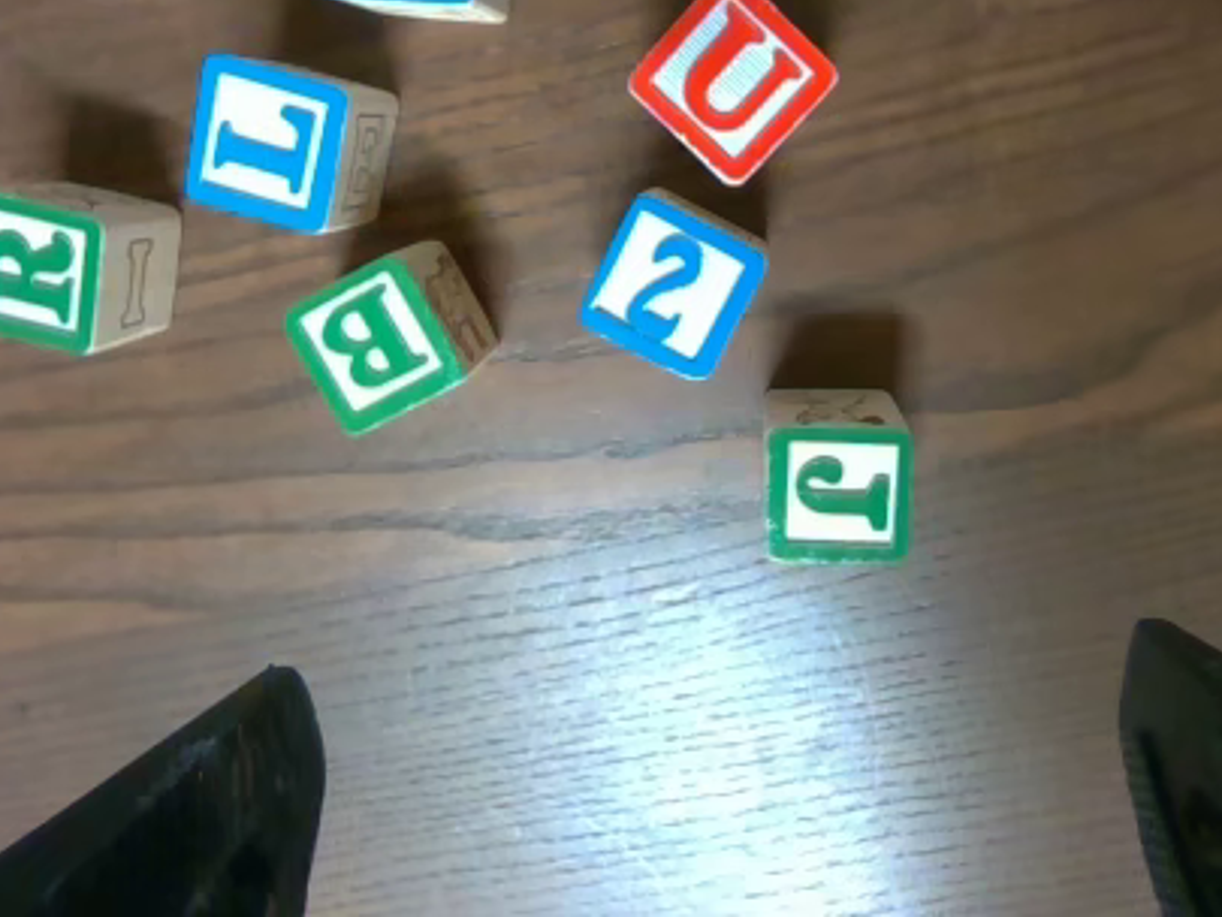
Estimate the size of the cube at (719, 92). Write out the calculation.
True span ≈ 3.0 cm
Edges: (677, 137), (787, 22)
Apparent span = sqrt((787 - 677)^2 + (137 - 22)^2) = 159 px
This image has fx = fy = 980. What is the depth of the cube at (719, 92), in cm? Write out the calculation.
Depth = focal length * true span / apparent span = 980 * 3.0 / 159 = 18.5 cm
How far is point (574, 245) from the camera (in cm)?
22.8
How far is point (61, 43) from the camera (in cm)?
22.3
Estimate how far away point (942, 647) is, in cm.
24.6
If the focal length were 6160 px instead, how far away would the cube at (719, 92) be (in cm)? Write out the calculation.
Depth = focal length * true span / apparent span = 6160 * 3.0 / 159 = 116.2 cm
